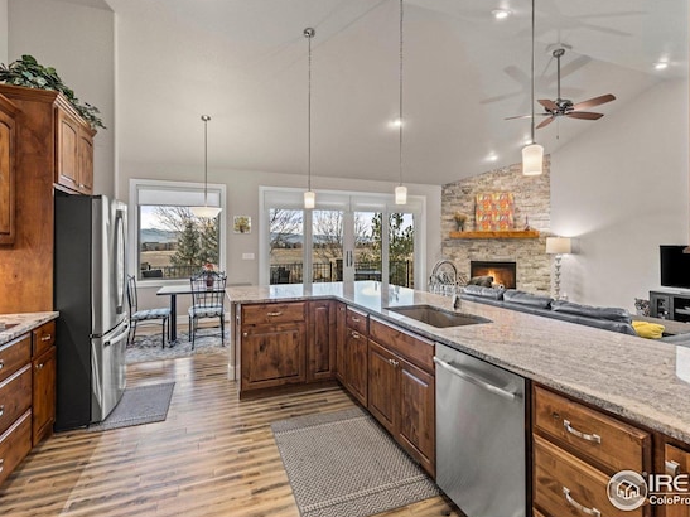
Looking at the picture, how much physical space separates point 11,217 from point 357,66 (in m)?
3.44

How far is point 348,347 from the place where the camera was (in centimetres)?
308

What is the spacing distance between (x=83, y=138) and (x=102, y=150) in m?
0.43

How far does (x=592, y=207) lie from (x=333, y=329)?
5539mm

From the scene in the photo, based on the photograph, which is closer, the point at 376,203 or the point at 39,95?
the point at 39,95

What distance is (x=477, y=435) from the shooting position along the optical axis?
5.27 feet

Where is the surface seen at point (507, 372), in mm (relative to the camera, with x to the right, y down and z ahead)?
(653, 457, 1465)

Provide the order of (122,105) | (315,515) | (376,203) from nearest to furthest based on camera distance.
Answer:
(315,515) < (122,105) < (376,203)

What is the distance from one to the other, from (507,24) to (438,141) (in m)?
2.87

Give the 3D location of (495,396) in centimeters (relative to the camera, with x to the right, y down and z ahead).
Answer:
(62, 57, 151)

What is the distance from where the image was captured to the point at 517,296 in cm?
383

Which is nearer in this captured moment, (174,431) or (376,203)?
(174,431)

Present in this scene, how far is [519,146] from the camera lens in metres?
6.75

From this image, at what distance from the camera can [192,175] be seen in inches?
253

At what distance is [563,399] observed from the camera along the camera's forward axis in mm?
1238

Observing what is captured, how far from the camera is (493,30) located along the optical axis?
376 centimetres

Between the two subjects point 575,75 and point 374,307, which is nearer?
point 374,307

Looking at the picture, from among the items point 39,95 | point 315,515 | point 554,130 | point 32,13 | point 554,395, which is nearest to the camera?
point 554,395

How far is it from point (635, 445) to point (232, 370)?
130 inches

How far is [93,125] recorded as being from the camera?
327 cm

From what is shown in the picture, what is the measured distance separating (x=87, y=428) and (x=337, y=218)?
551 centimetres

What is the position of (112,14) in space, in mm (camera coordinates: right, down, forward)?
(-2032, -2143, 3403)

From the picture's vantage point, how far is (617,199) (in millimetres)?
5995
